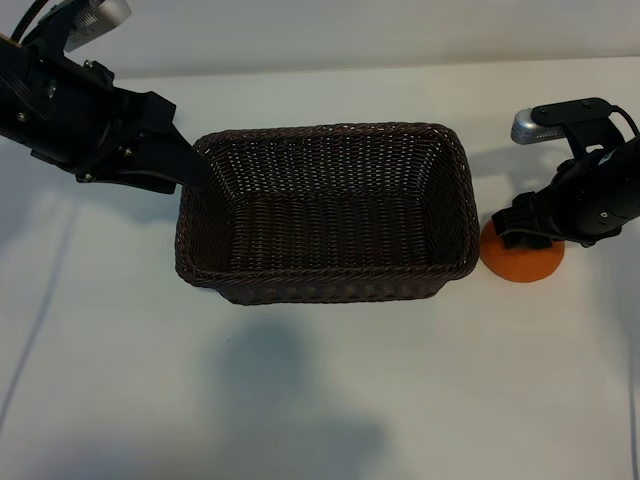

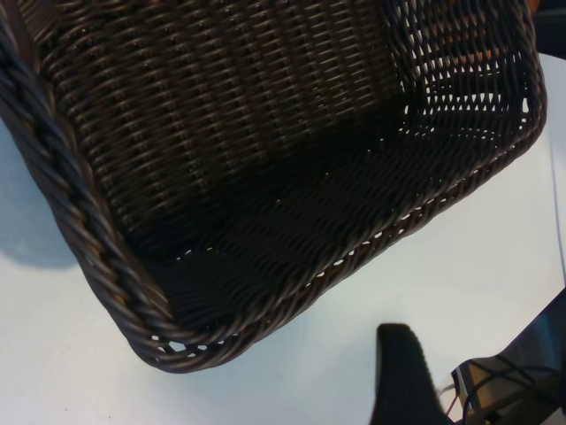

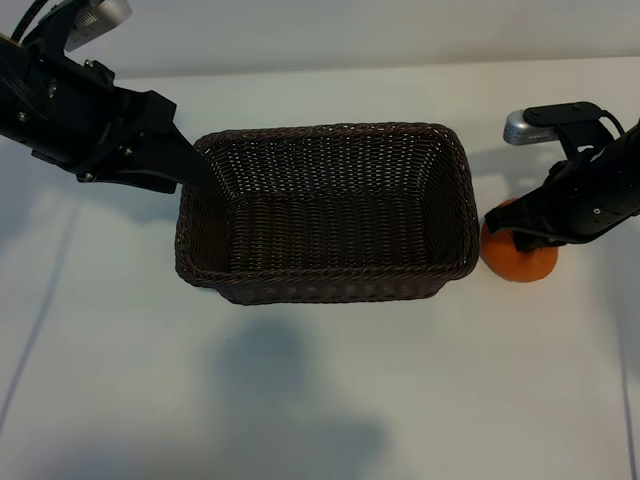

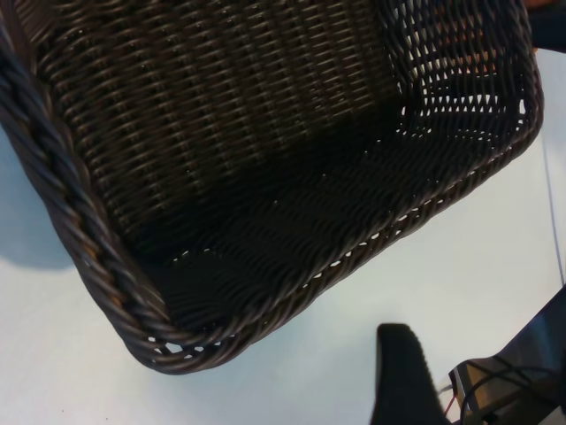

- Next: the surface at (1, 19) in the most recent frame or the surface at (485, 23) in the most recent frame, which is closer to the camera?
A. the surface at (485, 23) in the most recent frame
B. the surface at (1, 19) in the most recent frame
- B
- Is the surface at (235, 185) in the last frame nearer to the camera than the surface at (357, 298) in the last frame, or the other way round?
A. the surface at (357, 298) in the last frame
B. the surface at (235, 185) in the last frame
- B
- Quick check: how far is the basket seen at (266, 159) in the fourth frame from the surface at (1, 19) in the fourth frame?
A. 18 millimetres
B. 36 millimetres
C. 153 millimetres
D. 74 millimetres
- C
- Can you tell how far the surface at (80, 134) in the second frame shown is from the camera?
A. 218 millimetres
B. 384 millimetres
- A
